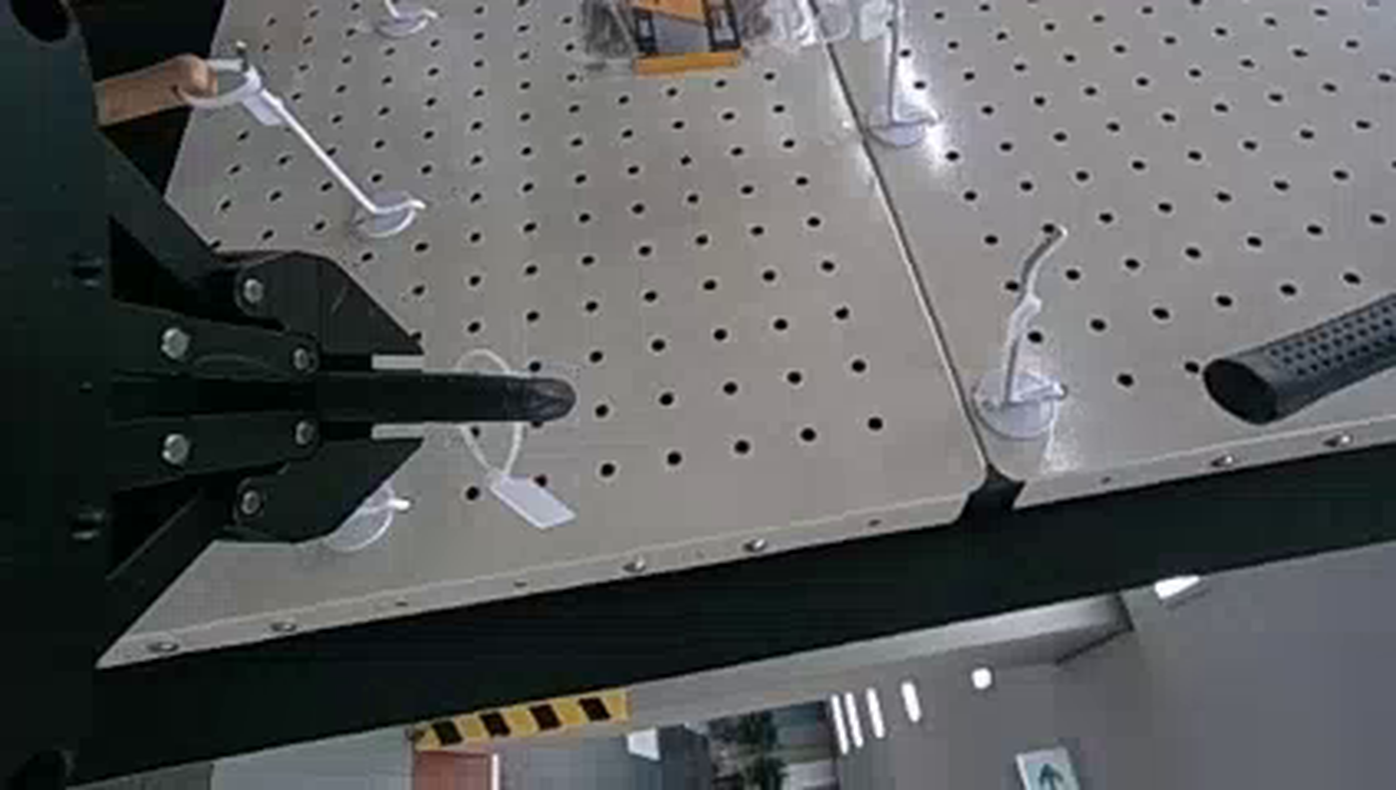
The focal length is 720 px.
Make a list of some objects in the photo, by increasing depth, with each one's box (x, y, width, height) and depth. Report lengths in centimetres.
- white pegboard hook: [319, 484, 93, 69]; 30.1 cm
- white pegboard hook: [975, 224, 92, 217]; 30.2 cm
- wooden handle: [95, 56, 122, 69]; 31.7 cm
- white tag: [244, 89, 39, 39]; 33.0 cm
- metal pegboard: [869, 0, 527, 504]; 35.4 cm
- metal pegboard: [105, 0, 879, 662]; 35.5 cm
- white pegboard hook: [181, 46, 244, 191]; 38.7 cm
- white pegboard hook: [866, 0, 72, 148]; 39.1 cm

